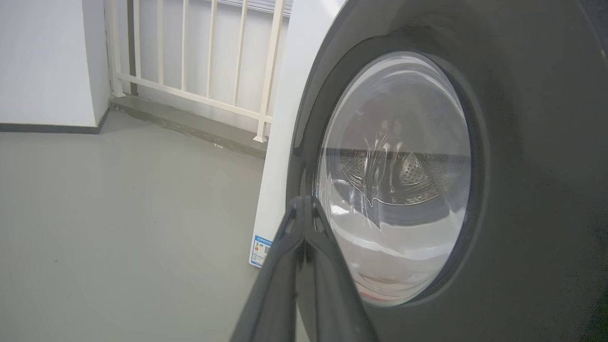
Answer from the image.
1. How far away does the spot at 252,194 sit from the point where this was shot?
The depth is 1.0 m.
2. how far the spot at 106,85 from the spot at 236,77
Around 0.7 m, point to point.
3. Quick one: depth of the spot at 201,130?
Roughly 1.3 m from the viewpoint.
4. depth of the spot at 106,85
The camera is 1.2 m from the spot at 106,85.
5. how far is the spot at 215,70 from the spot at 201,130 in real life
Looks like 0.3 m.
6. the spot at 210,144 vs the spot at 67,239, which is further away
The spot at 210,144 sits farther back.
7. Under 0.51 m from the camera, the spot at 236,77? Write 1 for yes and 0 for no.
0
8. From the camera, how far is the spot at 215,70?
Maybe 1.3 m.
